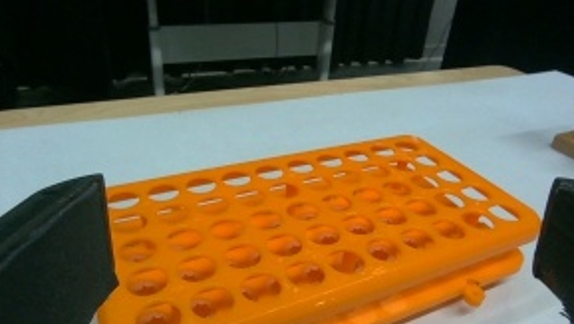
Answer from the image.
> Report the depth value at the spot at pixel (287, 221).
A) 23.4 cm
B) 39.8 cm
A
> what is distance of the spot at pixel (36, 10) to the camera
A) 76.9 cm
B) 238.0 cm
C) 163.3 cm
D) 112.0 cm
C
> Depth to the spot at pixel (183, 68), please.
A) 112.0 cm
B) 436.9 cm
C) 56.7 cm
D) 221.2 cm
D
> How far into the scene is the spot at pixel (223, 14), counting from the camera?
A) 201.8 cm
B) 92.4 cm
A
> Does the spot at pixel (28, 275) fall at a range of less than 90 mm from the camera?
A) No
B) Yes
B
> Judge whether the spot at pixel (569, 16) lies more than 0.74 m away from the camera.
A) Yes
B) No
A
